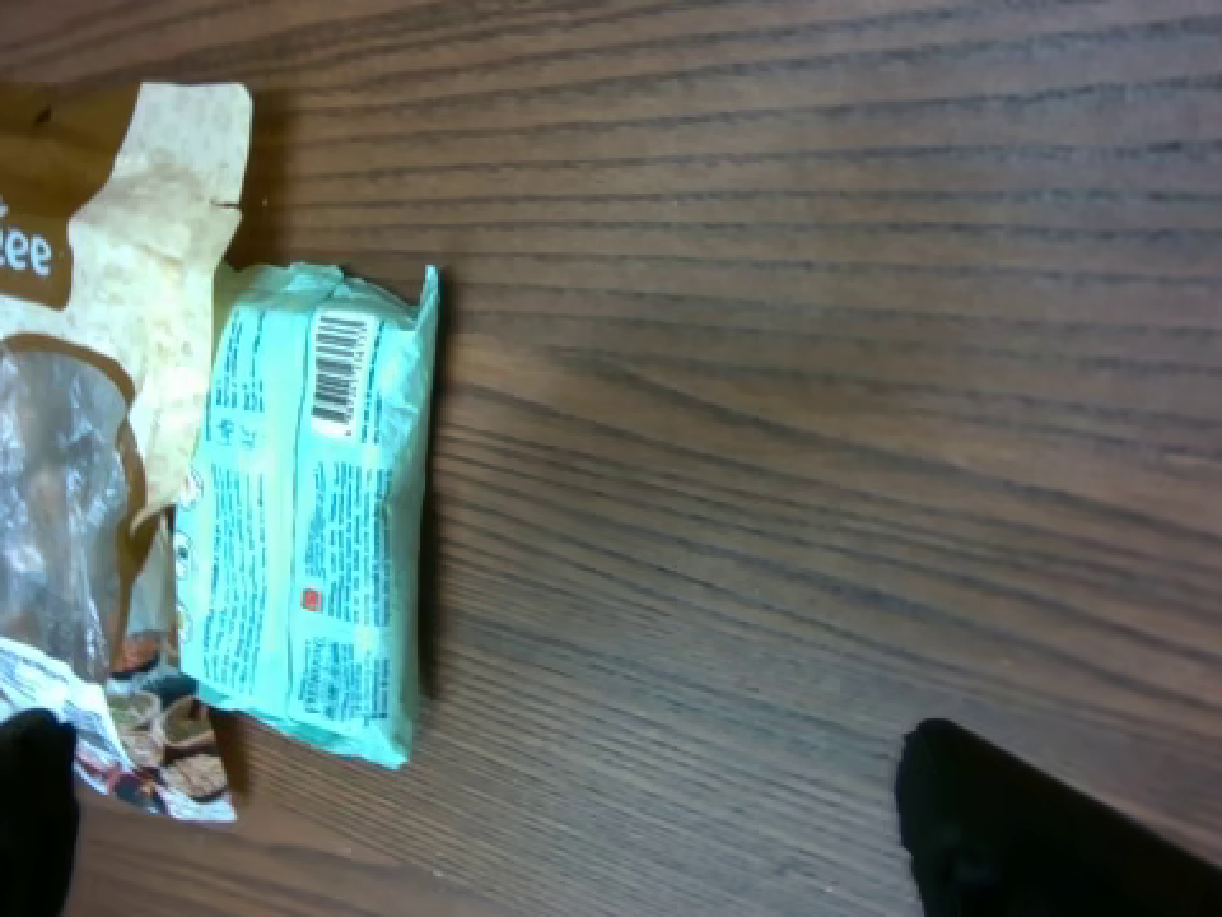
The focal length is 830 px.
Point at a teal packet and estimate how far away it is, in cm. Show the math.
Position in the image: (301, 500)
Endpoints: (290, 734), (313, 266)
Span in pixels = √((313 − 290)² + (734 − 266)²) = 469 px
True span ≈ 12.2 cm
Distance = focal length × true span / span in pixels = 830 × 12.2 / 469 = 21.6 cm
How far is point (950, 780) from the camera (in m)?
0.084
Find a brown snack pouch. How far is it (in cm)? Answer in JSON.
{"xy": [42, 217], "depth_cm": 20.7}
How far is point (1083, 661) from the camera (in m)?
0.163
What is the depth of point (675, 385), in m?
0.183
